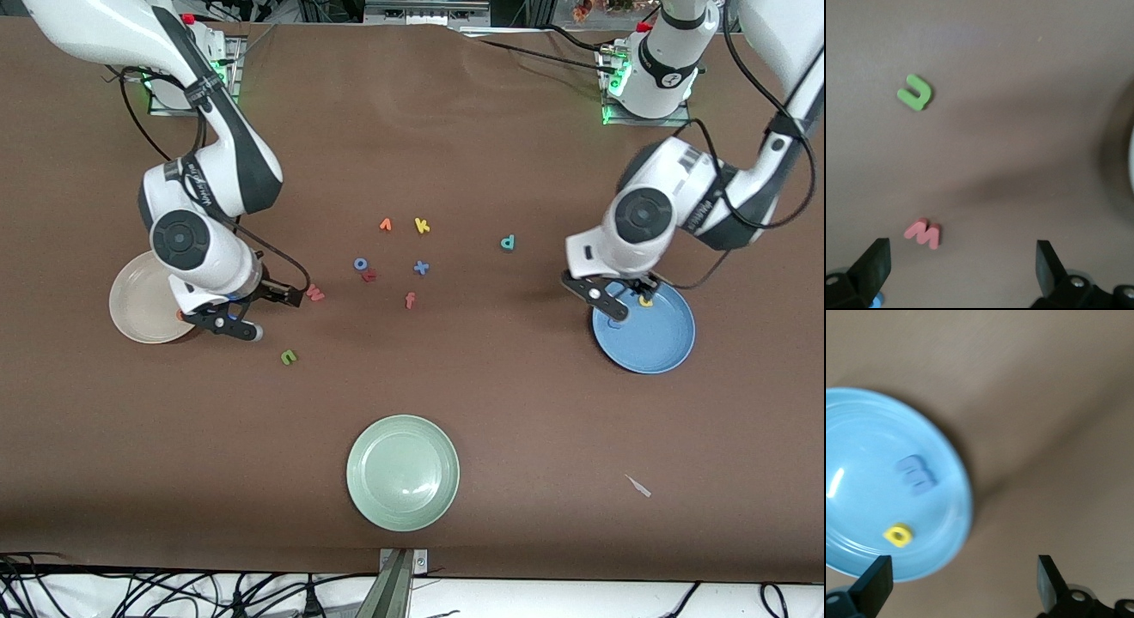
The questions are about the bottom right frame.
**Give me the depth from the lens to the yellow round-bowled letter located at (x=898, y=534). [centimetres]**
26.1 cm

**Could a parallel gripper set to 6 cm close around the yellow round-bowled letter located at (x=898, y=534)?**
yes

